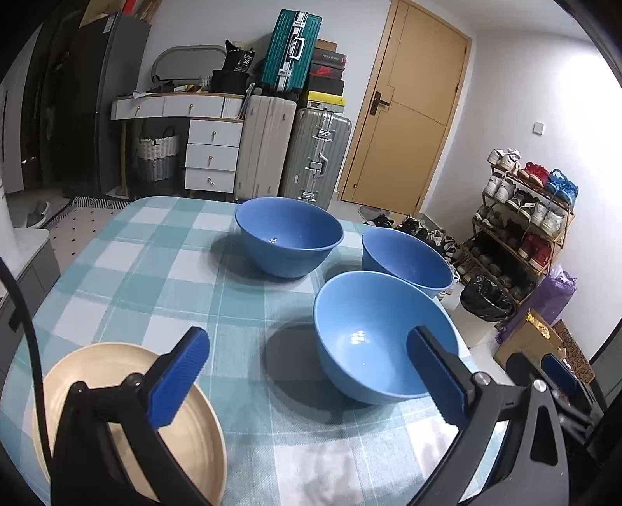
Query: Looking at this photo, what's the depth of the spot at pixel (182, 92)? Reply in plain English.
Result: From where the picture was taken, the spot at pixel (182, 92) is about 106.0 cm away.
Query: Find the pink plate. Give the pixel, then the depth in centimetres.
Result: I can't find the pink plate in this picture.
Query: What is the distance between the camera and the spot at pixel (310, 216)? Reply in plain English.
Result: From where the picture was taken, the spot at pixel (310, 216) is about 42.7 cm away.
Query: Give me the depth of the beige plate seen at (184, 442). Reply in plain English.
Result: From the viewpoint of this photo, the beige plate seen at (184, 442) is 13.6 cm away.
